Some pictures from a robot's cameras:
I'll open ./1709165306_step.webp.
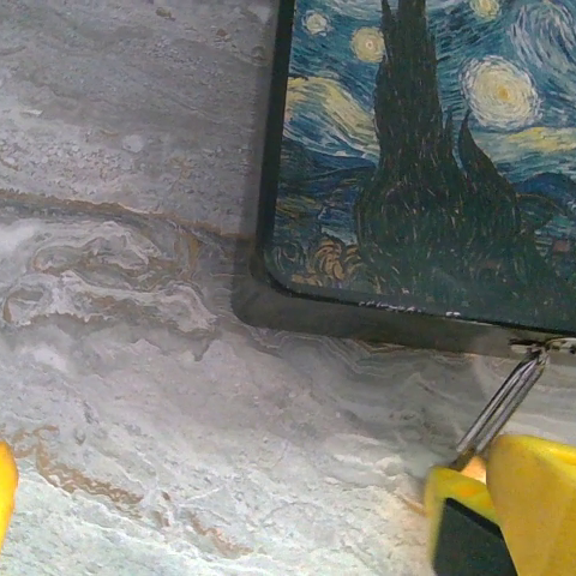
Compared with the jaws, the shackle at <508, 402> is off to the right.
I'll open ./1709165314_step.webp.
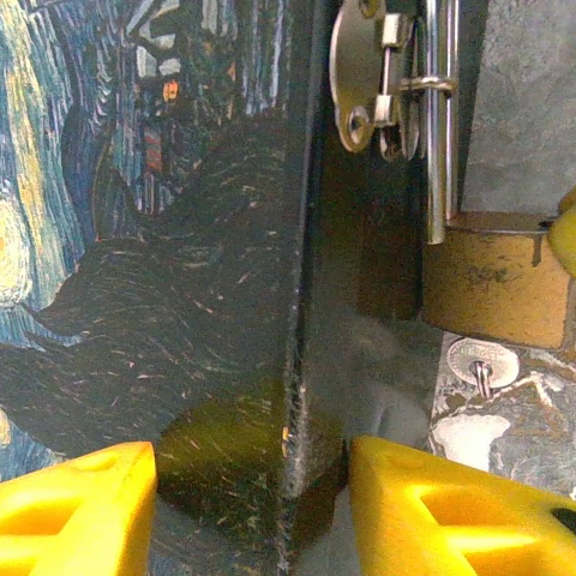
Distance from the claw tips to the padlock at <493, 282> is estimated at 6.2cm.
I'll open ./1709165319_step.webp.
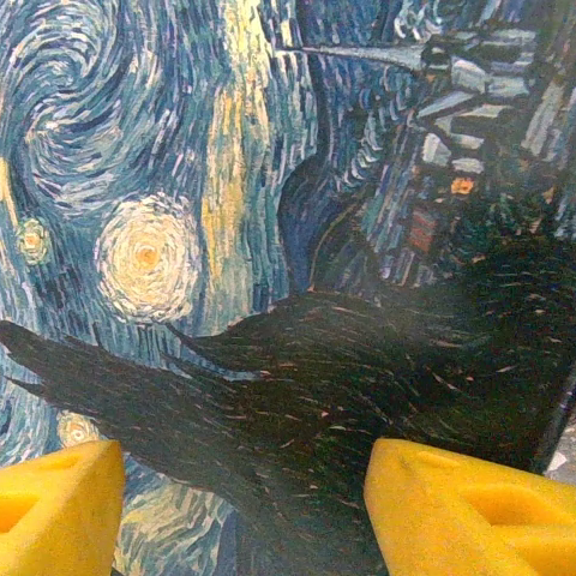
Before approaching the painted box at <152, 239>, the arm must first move 2.4cm left and 3.2cm up.
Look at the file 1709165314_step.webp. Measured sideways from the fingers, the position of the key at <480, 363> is 6.5cm right.
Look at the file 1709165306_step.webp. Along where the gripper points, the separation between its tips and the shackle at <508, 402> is 9.4cm.
